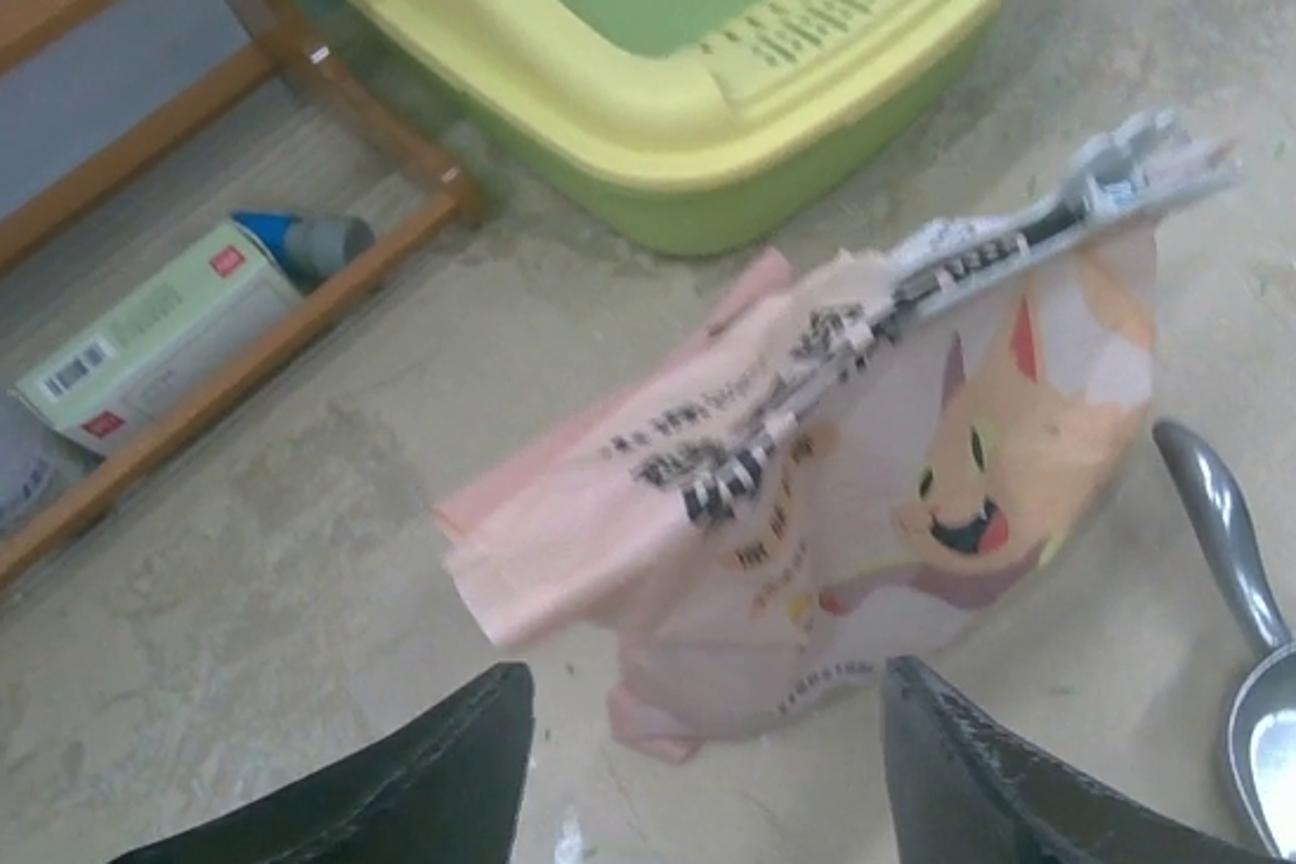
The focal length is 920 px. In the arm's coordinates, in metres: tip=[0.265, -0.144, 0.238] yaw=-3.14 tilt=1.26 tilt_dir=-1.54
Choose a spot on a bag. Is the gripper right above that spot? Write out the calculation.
Bag: pixel (881, 435)
Where the gripper would land: (784, 828)
Error right in the picture ≈ 0.036 m
Error up in the picture ≈ 0.086 m
Picture right, in the arm's axes = (cos(yaw), sin(yaw)) = (cos(-3.14), sin(-3.14)) = (-1.000, -0.002)
Picture up, in the arm's axes = (-sin(yaw), cos(yaw)) = (0.002, -1.000)
Move = error right · picture right + error up · picture up = 0.036 · (-1.000, -0.002) + 0.086 · (0.002, -1.000) = (-0.036, -0.086) m
Goal = tip + move = (0.265, -0.144) + (-0.036, -0.086) = (0.229, -0.230) m
Distance to move = √((-0.036)² + (-0.086)²) = 0.093 m
Lined up (within 0.02 m)? 0.093 ≥ 0.02, so no
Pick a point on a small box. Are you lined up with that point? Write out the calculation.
Small box: pixel (121, 374)
Where the gripper would land: (784, 828)
Error right in the picture ≈ -0.271 m
Error up in the picture ≈ 0.177 m
Picture right, in the arm's axes = (cos(yaw), sin(yaw)) = (cos(-3.14), sin(-3.14)) = (-1.000, -0.002)
Picture up, in the arm's axes = (-sin(yaw), cos(yaw)) = (0.002, -1.000)
Move = error right · picture right + error up · picture up = -0.271 · (-1.000, -0.002) + 0.177 · (0.002, -1.000) = (0.271, -0.176) m
Goal = tip + move = (0.265, -0.144) + (0.271, -0.176) = (0.536, -0.320) m
Distance to move = √(0.271² + (-0.176)²) = 0.323 m
Lined up (within 0.02 m)? 0.323 ≥ 0.02, so no
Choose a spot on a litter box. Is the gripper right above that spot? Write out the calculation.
Litter box: pixel (692, 90)
Where the gripper would land: (784, 828)
Error right in the picture ≈ -0.023 m
Error up in the picture ≈ 0.253 m
Picture right, in the arm's axes = (cos(yaw), sin(yaw)) = (cos(-3.14), sin(-3.14)) = (-1.000, -0.002)
Picture up, in the arm's axes = (-sin(yaw), cos(yaw)) = (0.002, -1.000)
Move = error right · picture right + error up · picture up = -0.023 · (-1.000, -0.002) + 0.253 · (0.002, -1.000) = (0.024, -0.253) m
Goal = tip + move = (0.265, -0.144) + (0.024, -0.253) = (0.289, -0.397) m
Distance to move = √(0.024² + (-0.253)²) = 0.254 m
Lined up (within 0.02 m)? 0.254 ≥ 0.02, so no
